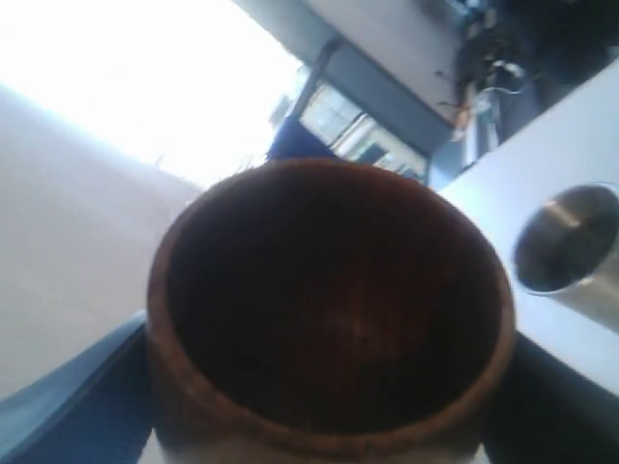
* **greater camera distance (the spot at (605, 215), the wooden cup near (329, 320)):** spot at (605, 215)
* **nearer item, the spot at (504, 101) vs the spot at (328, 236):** spot at (328, 236)
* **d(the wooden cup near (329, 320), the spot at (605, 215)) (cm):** 22.9
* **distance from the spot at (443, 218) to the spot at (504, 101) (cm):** 81.5
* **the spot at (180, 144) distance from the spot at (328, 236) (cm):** 229.2
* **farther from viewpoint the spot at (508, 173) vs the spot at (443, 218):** spot at (508, 173)
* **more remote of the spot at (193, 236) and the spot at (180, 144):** spot at (180, 144)
